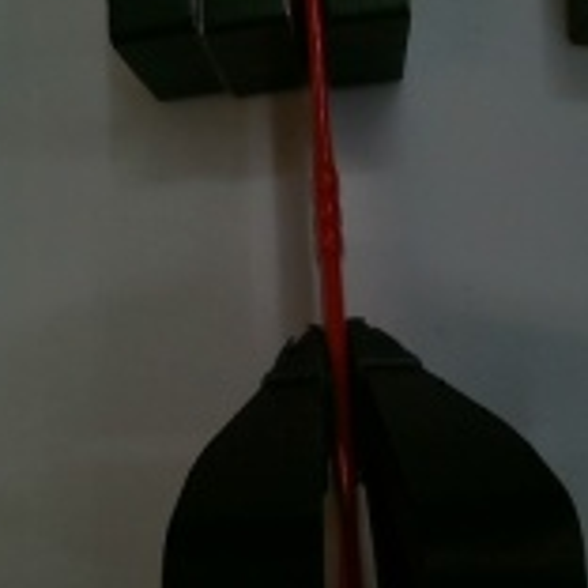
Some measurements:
Identify the one closer to the camera: the point at column 488, row 359 or the point at column 510, row 454.
the point at column 510, row 454
For the log: distance between the point at column 578, row 344 and the point at column 175, row 393?
11.6 cm
Estimate the true distance between the point at column 510, row 454 and the point at column 299, row 461.
3.0 cm
distance camera the point at column 175, row 393
17.5 cm
